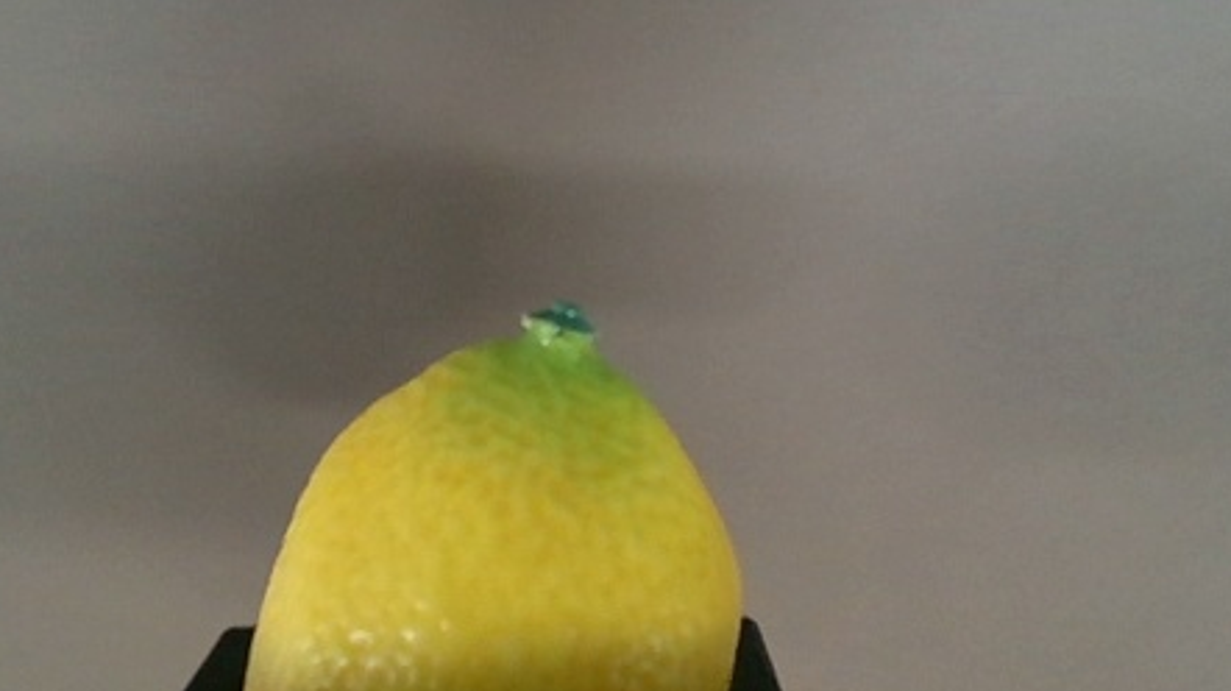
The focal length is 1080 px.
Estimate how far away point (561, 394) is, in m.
0.14
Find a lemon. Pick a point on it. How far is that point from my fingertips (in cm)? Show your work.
Where the fingertips would meet: pixel (490, 661), depth: about 16.4 cm
Lemon: pixel (488, 670), depth: about 11.7 cm
Forward = object depth - fingertip depth = 11.7 - 16.4 = -4.7 cm
Right of the fingertips: about 0.3 cm
Down from the fingertips: about -1.6 cm
Distance = sqrt(forward^2 + right^2 + down^2) = sqrt((-4.7)^2 + 0.3^2 + (-1.6)^2) = 5.0 cm
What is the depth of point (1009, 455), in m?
0.29
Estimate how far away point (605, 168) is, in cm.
27.4
